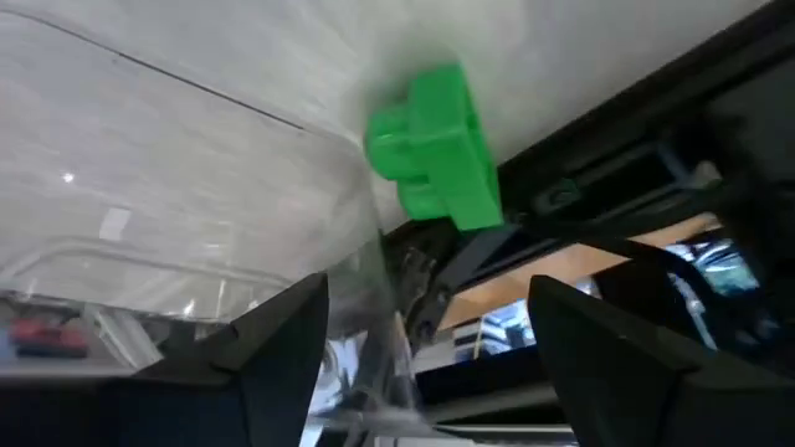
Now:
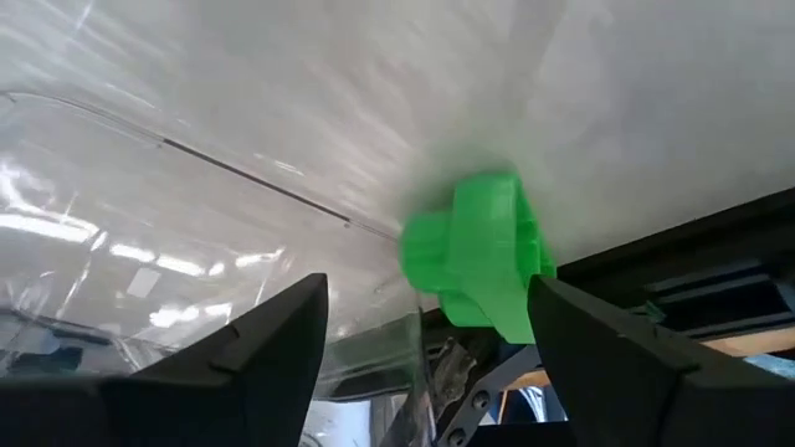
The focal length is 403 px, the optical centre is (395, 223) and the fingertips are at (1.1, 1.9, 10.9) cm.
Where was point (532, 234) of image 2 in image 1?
[476, 125]
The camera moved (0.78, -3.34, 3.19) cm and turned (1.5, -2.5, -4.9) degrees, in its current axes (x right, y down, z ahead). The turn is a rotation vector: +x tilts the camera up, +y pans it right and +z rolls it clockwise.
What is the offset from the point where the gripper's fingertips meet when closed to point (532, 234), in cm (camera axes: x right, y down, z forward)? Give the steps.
Match in image 1: (476, 125)
Lens distortion: small
Without the rotation = (476, 125) rotated by (-1.5, 2.5, 4.9) degrees = (502, 143)
Shift in y = 143 - 234 = -91 px
Pixels from centre = 143 - 223 = -80 px
Depth = (focal length * move down - pixels from centre * move ahead) / shift = (403 * (-3.34) - (-80) * 3.19) / (-91) = (-1346.02 - (-255.2)) / (-91) = -1090.82 / (-91) = 12.0 cm
Right of the camera = (x - centre x) * depth / focal length = (532 - 395) * 12.0 / 403 = 4.1 cm
Down from the camera = (y - centre y) * depth / focal length = (234 - 223) * 12.0 / 403 = 0.3 cm
Offset = (right, down, depth) - fingertips = (4.1, 0.3, 12.0) - (1.1, 1.9, 10.9) = (3.0, -1.6, 1.1) cm
Is that point where the fingertips would close? no
